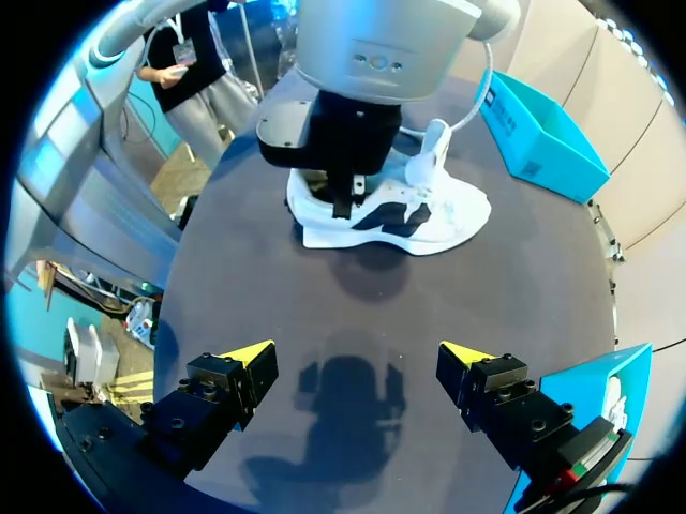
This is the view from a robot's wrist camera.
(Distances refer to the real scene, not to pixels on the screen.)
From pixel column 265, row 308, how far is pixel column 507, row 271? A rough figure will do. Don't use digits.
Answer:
three hundred seventy millimetres
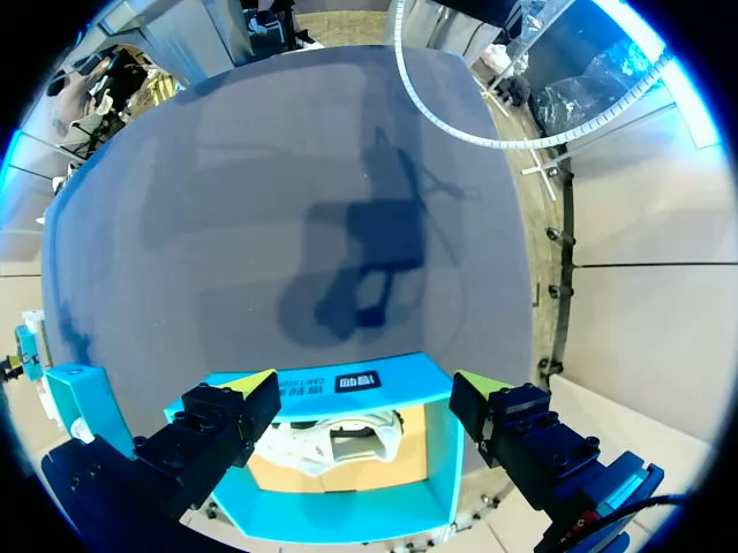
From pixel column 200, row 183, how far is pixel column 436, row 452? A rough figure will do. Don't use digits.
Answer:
six hundred eleven millimetres
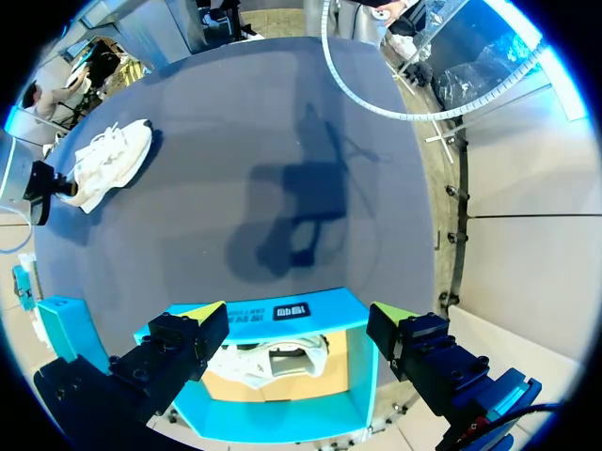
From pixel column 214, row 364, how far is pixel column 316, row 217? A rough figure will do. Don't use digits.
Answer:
three hundred twenty-three millimetres
